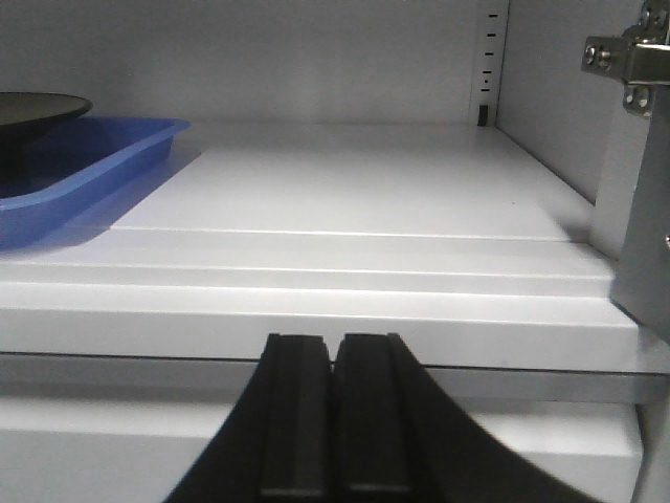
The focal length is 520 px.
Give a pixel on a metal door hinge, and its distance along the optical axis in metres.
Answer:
[628,63], 0.196 metres

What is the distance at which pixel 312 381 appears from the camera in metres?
0.092

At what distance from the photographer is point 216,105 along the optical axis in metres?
0.643

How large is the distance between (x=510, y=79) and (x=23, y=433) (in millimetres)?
534

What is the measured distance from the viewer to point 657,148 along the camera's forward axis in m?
0.200

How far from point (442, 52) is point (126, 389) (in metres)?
0.520

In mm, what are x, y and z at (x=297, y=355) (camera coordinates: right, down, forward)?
(-7, 24, 100)

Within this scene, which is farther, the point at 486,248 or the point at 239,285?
the point at 486,248

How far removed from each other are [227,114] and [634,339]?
538mm

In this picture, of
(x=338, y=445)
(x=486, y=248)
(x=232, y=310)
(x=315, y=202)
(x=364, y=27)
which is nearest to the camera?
(x=338, y=445)

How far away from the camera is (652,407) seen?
23.0 cm

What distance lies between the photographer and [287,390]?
8.9cm

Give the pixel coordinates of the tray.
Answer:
(73, 167)

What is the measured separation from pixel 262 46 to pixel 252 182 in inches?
11.11

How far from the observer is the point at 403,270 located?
0.249 meters

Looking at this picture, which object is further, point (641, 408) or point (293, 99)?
point (293, 99)

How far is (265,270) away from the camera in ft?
0.809

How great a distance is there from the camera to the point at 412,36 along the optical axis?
0.608 m

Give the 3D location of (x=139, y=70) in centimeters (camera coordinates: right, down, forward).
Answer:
(-23.8, -20.0, 63.7)
